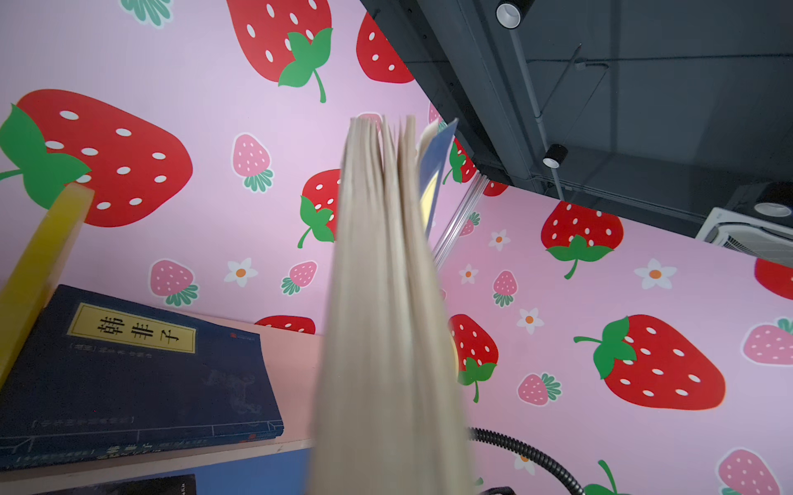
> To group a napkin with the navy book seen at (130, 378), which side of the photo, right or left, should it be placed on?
left
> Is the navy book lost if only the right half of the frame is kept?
yes
